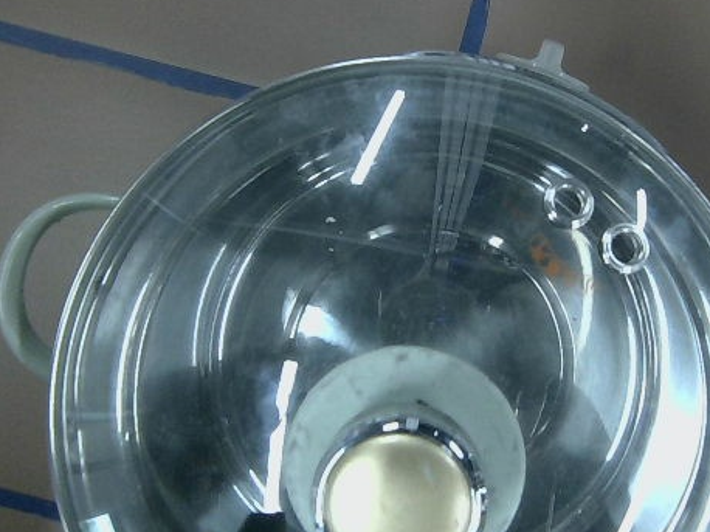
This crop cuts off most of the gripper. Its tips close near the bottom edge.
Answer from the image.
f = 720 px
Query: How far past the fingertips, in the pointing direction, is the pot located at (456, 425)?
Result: roughly 2.6 cm
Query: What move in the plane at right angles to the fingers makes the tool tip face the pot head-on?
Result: left by 1.0 cm and up by 1.4 cm
